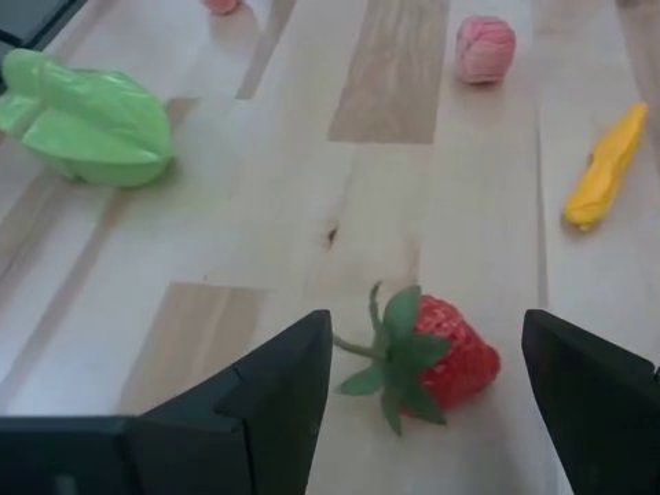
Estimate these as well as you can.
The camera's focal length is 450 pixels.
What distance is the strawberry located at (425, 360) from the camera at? 4 inches.
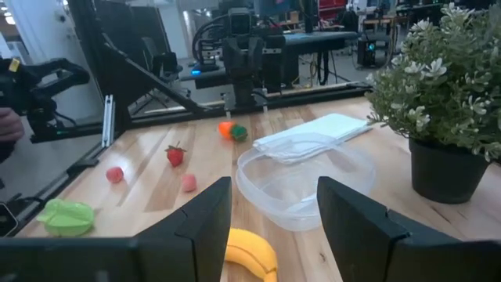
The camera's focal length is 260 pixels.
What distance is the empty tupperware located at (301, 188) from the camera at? 15 inches.
